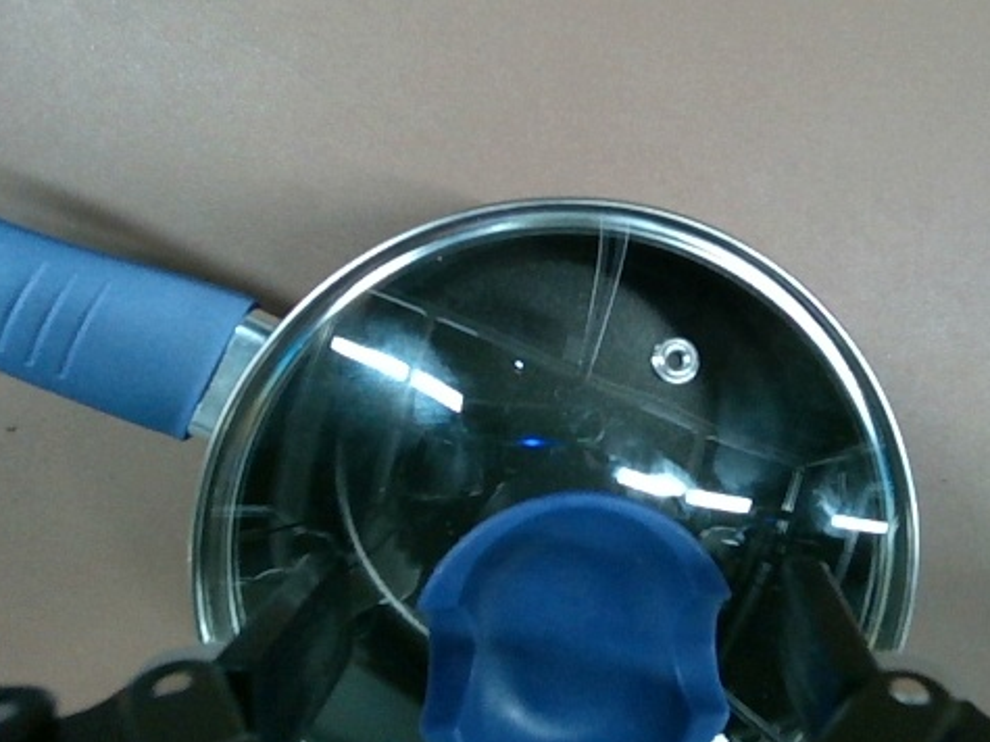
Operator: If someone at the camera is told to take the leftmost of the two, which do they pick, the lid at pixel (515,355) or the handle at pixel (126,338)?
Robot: The handle.
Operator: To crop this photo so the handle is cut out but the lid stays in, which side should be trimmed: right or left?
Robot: Left.
